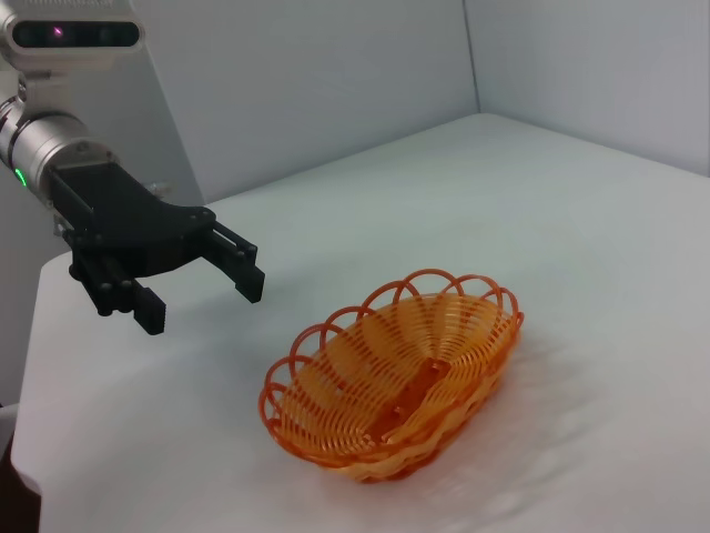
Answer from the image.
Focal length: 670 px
From the camera's point of view, how much farther is the surface at (321, 77) than the surface at (316, 415)?
=> approx. 48 cm
What's the camera depth reading for the surface at (100, 469)?
=> approx. 42 cm
Report the depth value at the surface at (332, 169).
=> approx. 86 cm
distance camera the surface at (374, 229)
=> approx. 65 cm
